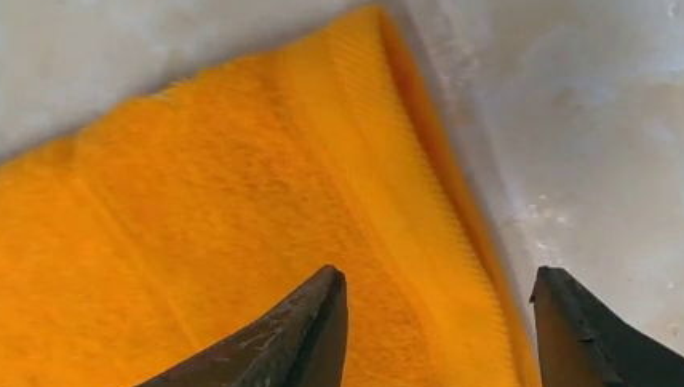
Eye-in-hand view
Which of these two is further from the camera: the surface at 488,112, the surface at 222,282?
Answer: the surface at 222,282
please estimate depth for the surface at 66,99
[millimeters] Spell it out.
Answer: two hundred twenty millimetres
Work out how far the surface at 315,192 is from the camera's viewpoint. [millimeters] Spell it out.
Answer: one hundred ninety-four millimetres
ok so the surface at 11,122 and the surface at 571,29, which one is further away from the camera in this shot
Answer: the surface at 11,122
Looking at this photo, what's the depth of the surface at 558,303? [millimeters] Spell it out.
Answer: one hundred fifteen millimetres
